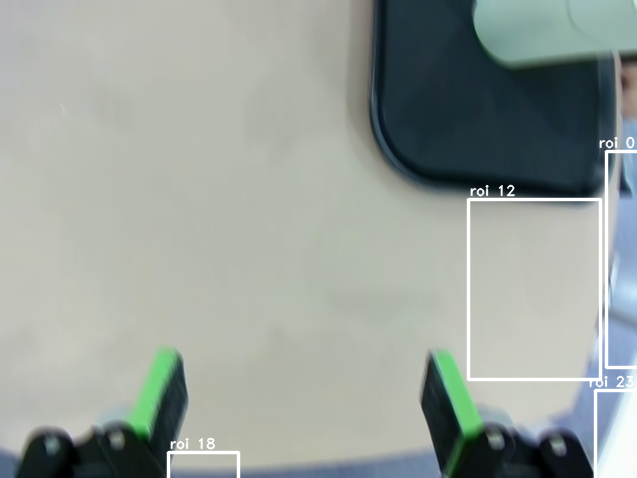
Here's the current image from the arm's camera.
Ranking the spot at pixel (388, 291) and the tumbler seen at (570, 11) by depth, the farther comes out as the spot at pixel (388, 291).
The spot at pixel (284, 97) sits 28.4 cm from the camera.
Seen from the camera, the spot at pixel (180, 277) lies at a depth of 28.7 cm.
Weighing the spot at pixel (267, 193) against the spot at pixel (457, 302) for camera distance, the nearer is the spot at pixel (267, 193).
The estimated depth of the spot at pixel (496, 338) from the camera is 36.3 cm.
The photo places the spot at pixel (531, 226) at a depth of 35.2 cm.
